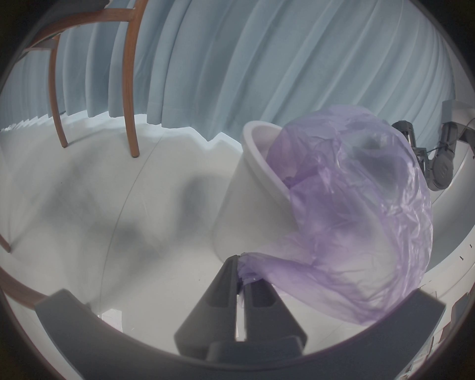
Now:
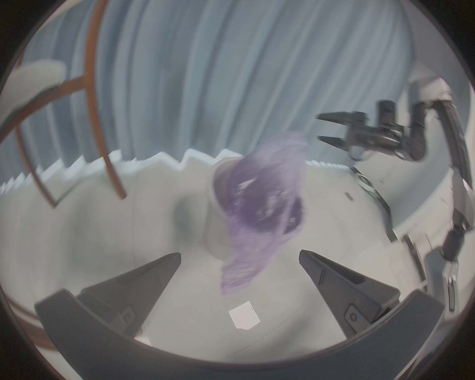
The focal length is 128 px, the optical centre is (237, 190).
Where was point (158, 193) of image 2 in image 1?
[174, 164]
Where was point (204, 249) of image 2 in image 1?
[209, 244]
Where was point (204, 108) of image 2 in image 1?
[248, 89]
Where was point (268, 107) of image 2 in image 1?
[317, 105]
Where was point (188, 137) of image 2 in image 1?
[224, 117]
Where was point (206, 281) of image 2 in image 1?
[199, 287]
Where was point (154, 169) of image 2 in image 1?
[179, 142]
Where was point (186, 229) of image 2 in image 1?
[194, 213]
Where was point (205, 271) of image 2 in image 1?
[201, 273]
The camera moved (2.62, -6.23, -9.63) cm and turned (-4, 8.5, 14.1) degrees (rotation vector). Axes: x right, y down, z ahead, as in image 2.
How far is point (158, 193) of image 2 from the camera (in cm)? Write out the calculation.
In image 1: (174, 164)
Lens distortion: too large to triangulate
Depth ~ 44.5 cm
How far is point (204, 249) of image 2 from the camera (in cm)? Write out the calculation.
In image 1: (209, 244)
Lens distortion: small
With the camera's turn undone = (209, 244) rotated by (4, -8.5, -14.1) degrees = (203, 243)
Parallax in y = 243 - 249 = -6 px, too small to triangulate
Depth ~ 37.0 cm
